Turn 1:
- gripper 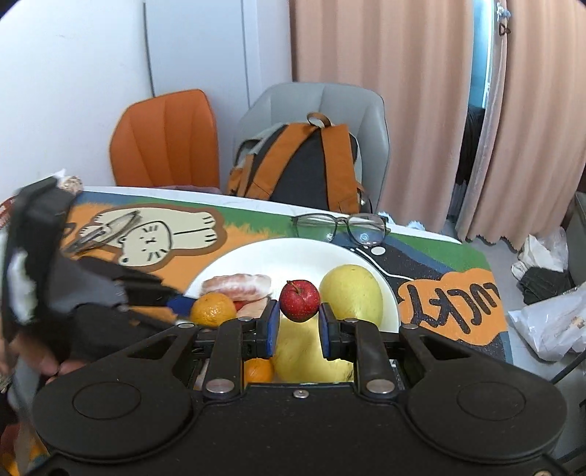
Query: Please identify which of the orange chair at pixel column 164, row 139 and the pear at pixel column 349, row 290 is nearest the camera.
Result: pear
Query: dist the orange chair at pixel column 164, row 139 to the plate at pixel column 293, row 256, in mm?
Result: 951
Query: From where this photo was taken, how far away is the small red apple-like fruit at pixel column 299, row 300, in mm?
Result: 137
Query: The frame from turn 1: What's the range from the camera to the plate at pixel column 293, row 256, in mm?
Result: 310
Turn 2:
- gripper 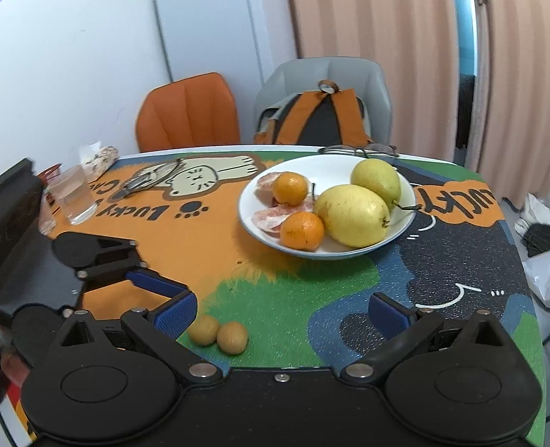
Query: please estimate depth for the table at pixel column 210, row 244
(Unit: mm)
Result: 320
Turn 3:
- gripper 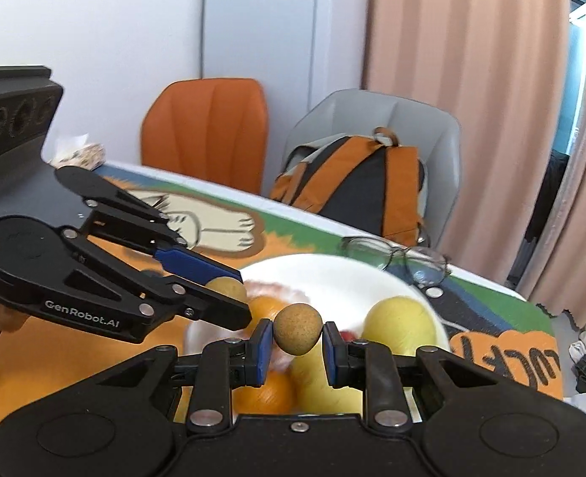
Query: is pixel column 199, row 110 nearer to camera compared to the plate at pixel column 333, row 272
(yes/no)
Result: No
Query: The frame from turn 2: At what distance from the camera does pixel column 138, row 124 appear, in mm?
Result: 1025
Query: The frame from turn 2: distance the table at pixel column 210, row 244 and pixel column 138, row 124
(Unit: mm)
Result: 1000
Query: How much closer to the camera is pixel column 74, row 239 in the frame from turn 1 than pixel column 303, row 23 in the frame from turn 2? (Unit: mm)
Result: 760
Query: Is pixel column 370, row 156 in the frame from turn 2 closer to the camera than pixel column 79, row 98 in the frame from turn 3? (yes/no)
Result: Yes
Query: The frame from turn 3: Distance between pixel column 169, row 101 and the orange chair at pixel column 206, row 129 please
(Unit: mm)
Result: 184
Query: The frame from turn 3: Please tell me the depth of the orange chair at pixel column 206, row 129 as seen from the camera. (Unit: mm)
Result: 1066
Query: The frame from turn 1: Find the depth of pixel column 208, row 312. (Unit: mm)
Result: 197
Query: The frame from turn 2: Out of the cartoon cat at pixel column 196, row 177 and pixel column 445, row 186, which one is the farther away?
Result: cartoon cat at pixel column 196, row 177
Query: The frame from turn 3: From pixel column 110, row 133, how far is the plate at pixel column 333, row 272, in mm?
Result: 959
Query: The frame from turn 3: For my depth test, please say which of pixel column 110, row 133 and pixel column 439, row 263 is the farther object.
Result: pixel column 110, row 133
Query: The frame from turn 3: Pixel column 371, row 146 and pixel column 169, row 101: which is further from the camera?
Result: pixel column 169, row 101
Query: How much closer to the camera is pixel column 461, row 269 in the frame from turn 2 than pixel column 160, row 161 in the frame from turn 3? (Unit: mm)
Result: 831
